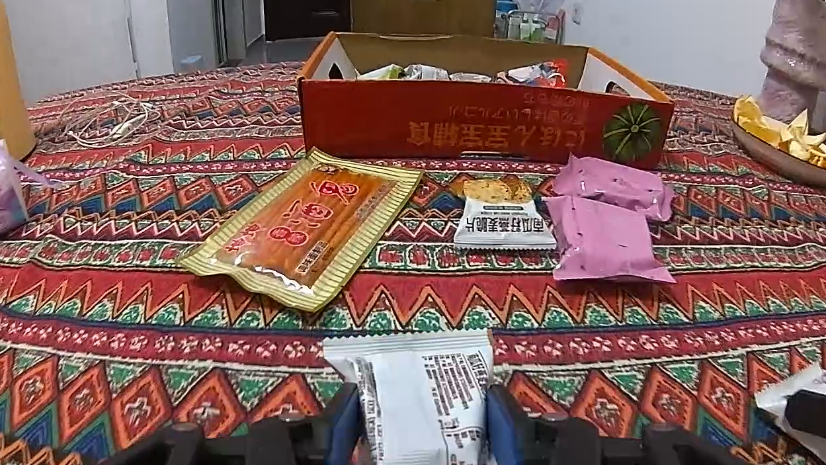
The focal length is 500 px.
Question: If you stood behind the lens, would the white snack packet at pixel (489, 224) be on your right compared to the long orange-gold packet at pixel (298, 242)?
Answer: yes

Question: If the robot finishes with the white snack packet at pixel (489, 224) and moves on to the long orange-gold packet at pixel (298, 242), is its sideways motion in the image to the right or left?
Answer: left

